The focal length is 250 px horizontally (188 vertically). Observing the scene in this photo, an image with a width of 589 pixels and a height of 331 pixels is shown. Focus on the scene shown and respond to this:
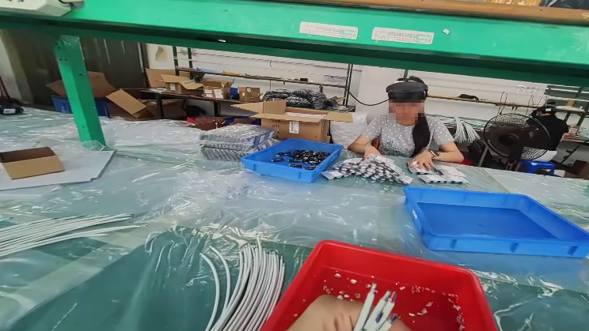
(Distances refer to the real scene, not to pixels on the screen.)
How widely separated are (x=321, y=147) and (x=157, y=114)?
10.236ft

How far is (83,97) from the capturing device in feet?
3.027

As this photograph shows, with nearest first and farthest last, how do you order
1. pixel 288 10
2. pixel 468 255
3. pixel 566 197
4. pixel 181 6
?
pixel 288 10, pixel 181 6, pixel 468 255, pixel 566 197

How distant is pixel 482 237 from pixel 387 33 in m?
0.511

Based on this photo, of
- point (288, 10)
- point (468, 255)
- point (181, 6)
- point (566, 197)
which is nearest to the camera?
point (288, 10)

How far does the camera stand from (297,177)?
78.0 cm

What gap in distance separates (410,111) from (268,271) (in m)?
0.917

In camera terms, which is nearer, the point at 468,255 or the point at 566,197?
the point at 468,255

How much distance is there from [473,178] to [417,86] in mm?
519

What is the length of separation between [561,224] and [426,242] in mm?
361

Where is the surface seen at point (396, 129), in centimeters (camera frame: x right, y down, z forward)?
(50.6, -23.4, 113.0)

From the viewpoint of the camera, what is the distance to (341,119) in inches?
51.88

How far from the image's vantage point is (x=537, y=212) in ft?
1.781

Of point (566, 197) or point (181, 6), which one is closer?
point (181, 6)

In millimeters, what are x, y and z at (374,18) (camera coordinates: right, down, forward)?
(95, -240, 267)

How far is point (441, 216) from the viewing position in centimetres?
59.5

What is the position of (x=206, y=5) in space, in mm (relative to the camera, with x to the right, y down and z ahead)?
(-111, -279, 338)

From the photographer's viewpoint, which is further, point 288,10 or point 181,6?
point 181,6

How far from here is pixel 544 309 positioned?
31.5 centimetres

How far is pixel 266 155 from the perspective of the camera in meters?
0.952

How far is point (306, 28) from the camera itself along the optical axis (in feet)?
0.996

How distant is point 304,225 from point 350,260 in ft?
0.525

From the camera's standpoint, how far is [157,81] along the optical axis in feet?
11.075
